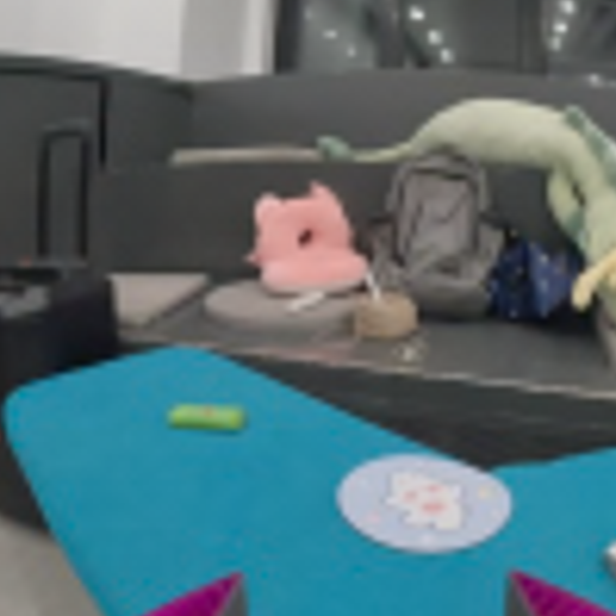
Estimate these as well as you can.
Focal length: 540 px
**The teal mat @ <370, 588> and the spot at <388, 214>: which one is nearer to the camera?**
the teal mat @ <370, 588>

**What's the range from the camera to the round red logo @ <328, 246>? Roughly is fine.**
no round red logo visible

